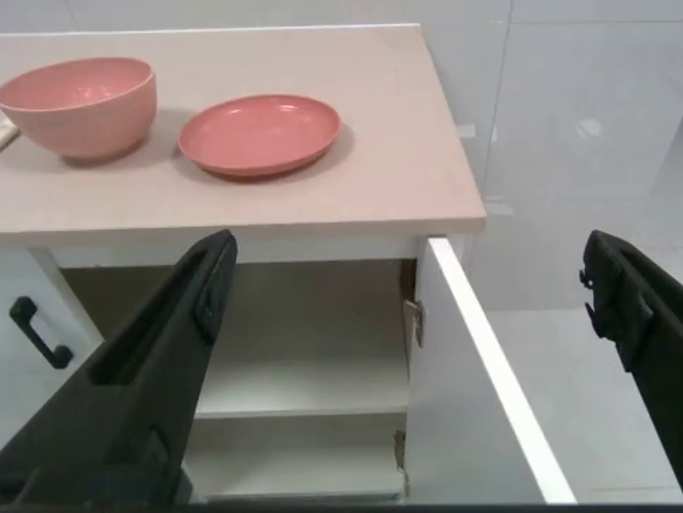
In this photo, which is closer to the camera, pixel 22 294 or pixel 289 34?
pixel 22 294

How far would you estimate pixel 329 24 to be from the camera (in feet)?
2.631

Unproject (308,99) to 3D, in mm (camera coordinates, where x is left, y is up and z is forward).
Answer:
(37, 178, 531)

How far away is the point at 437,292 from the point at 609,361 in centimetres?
88.4

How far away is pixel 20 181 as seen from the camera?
486 mm

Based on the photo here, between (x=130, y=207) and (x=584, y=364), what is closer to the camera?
(x=130, y=207)

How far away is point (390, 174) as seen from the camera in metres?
0.448

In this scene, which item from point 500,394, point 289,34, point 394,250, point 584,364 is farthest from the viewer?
point 584,364

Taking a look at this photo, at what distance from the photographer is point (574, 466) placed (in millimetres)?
889

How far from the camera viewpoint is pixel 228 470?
0.855m

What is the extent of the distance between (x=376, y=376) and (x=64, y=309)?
0.383 m

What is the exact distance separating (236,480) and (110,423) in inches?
34.56

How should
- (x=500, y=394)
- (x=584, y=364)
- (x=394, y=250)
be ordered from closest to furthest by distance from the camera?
1. (x=500, y=394)
2. (x=394, y=250)
3. (x=584, y=364)

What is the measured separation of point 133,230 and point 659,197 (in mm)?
1552

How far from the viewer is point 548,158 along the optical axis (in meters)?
1.007

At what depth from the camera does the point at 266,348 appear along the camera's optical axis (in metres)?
0.698

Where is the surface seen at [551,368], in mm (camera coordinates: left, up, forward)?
(-489, -261, 1042)

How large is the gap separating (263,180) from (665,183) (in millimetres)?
1521

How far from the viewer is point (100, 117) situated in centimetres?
45.6

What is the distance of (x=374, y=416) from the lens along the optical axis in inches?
34.31

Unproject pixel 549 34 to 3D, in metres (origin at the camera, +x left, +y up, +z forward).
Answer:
(-0.385, 0.410, 0.824)

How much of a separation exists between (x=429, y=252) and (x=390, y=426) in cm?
55.6

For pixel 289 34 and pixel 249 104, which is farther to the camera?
pixel 289 34
